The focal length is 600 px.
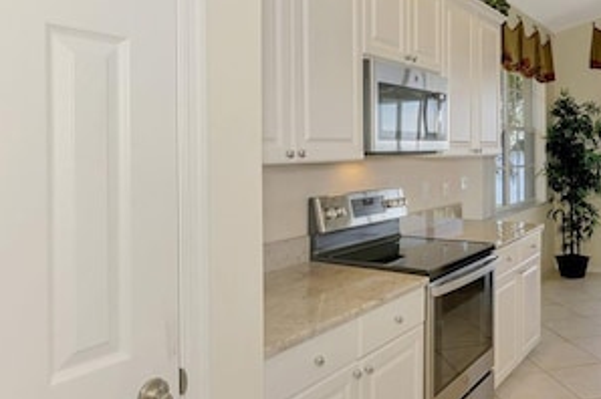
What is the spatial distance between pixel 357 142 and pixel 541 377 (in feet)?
6.80

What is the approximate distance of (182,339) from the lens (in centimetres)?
138

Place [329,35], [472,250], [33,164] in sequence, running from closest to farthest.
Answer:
1. [33,164]
2. [329,35]
3. [472,250]

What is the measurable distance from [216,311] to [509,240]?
2324 millimetres

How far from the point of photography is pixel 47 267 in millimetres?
1163

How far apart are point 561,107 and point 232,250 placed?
5345mm

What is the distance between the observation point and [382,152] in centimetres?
262

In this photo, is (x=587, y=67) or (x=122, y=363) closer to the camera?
(x=122, y=363)

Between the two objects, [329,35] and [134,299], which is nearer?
[134,299]

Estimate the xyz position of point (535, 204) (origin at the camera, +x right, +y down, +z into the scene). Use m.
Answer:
(2.40, 0.06, 5.85)

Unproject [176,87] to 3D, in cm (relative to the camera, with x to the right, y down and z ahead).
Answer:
(-25, -24, 133)

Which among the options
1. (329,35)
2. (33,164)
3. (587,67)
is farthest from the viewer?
(587,67)

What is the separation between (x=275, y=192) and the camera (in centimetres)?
259

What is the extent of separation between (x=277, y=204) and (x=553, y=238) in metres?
4.53

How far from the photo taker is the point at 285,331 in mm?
1771

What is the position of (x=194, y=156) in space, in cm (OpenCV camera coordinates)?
(-21, -10, 136)

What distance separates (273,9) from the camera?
6.79ft

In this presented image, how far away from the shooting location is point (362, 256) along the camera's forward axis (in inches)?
112

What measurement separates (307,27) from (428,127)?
1.02 metres

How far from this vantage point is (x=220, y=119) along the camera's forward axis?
4.63 ft

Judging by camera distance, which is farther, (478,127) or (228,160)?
(478,127)

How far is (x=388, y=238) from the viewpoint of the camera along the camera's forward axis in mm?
3205

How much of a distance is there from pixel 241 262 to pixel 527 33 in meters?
4.94
